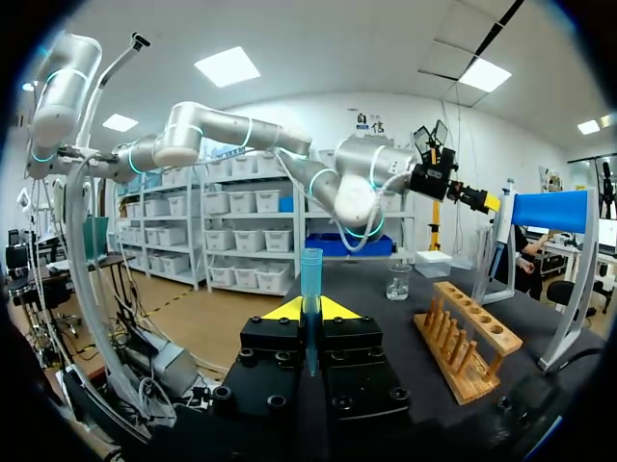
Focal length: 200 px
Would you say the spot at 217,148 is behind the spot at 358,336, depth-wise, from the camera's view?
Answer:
yes
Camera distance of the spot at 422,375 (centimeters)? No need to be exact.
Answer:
20 centimetres
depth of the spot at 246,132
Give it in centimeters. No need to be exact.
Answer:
55 centimetres
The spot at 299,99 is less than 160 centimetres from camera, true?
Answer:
no
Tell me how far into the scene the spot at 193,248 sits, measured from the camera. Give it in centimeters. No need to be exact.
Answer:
223 centimetres
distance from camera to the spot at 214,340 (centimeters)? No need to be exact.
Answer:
128 centimetres
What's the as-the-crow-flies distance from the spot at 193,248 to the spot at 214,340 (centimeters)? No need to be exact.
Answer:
134 centimetres
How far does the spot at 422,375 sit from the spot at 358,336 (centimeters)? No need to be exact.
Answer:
24 centimetres
